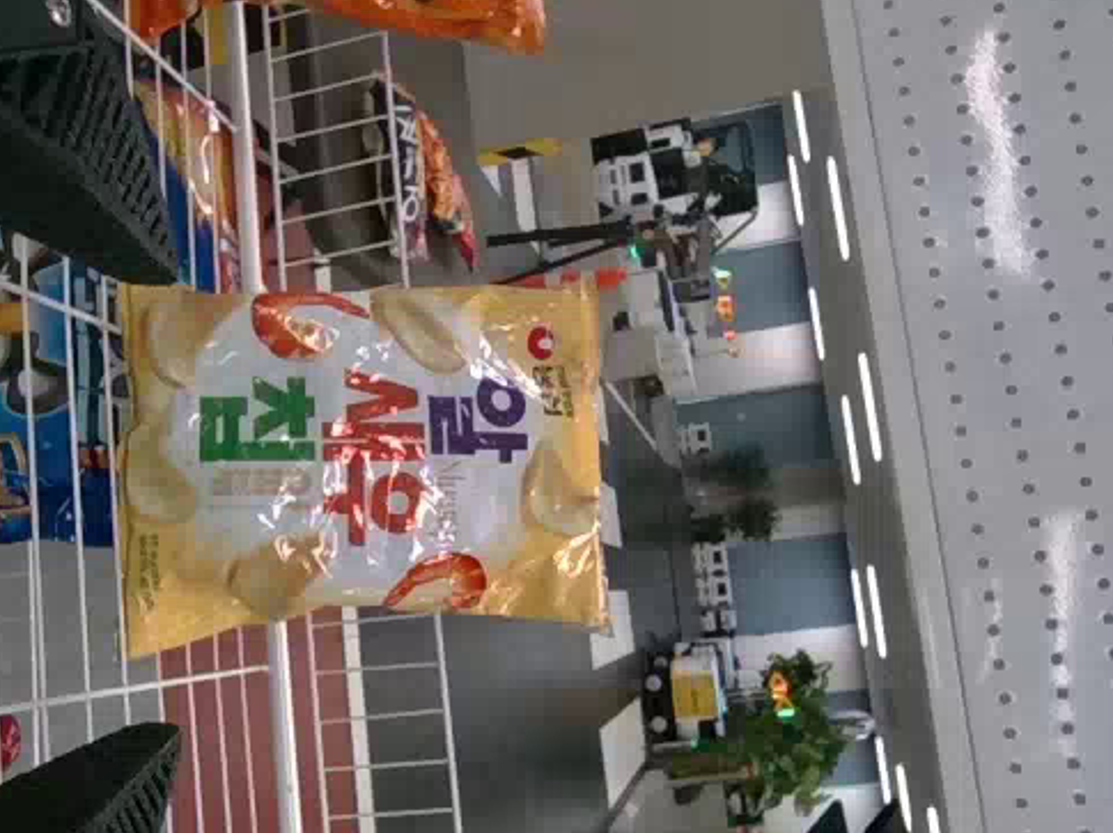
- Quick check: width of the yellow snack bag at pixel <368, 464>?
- 5.9 inches
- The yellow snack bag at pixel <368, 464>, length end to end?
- 8.8 inches
